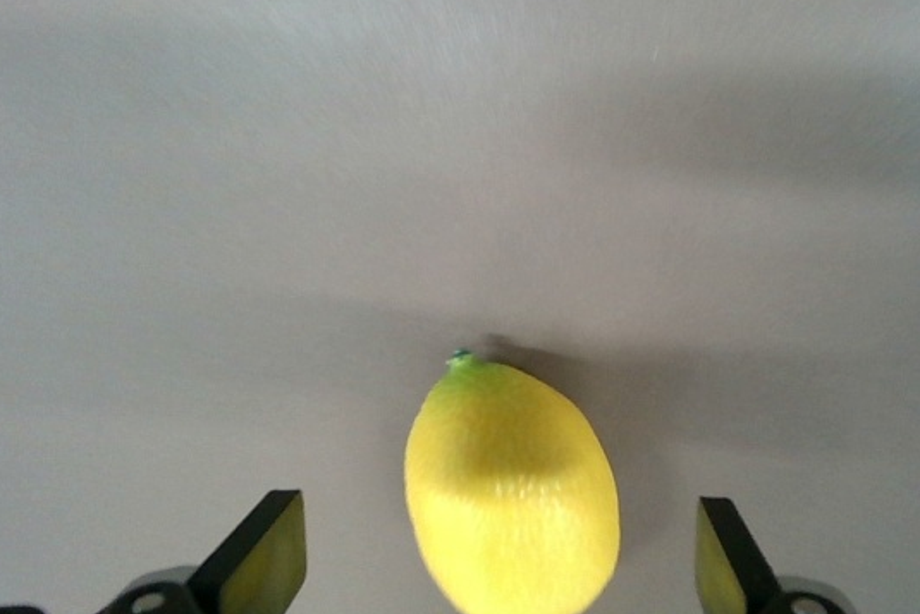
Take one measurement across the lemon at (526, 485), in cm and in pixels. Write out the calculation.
True size ≈ 6.0 cm
Opposite edges: (409, 517), (608, 463)
Size in pixels = √((608 − 409)² + (517 − 463)²) = 206 px
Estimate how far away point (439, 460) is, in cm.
18.3
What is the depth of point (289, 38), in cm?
19.3
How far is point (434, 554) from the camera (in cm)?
19.1
